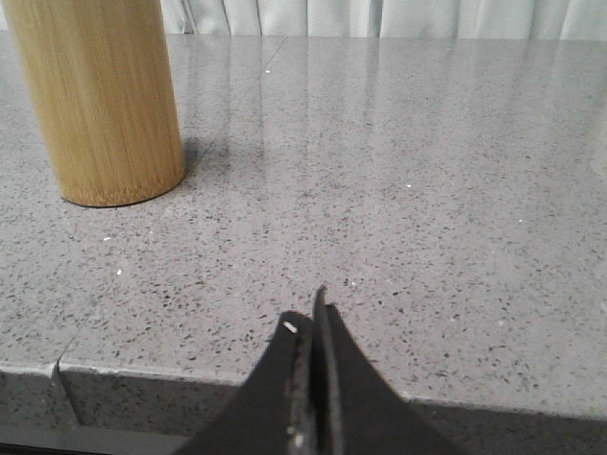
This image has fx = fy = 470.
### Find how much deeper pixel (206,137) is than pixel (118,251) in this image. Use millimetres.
131 millimetres.

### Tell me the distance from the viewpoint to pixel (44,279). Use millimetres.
230 millimetres.

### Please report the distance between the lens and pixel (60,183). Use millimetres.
291 millimetres.

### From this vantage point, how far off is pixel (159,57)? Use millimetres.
268 millimetres.

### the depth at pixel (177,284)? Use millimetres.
227 millimetres.

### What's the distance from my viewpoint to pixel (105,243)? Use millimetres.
256 millimetres.

